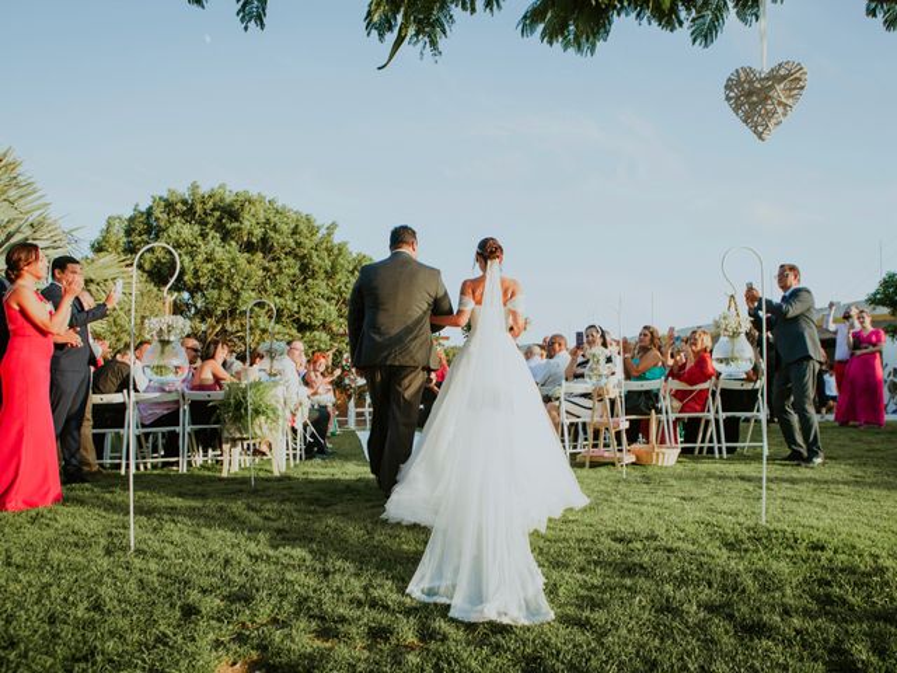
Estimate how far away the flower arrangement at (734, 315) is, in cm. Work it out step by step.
Edges: (732, 294), (732, 337)
True size ≈ 29.3 cm
Apparent size = 337 − 294 = 43 px
Focal length ≈ 740 px
Depth = focal length × true size / apparent size = 740 × 29.3 / 43 = 504.2 cm
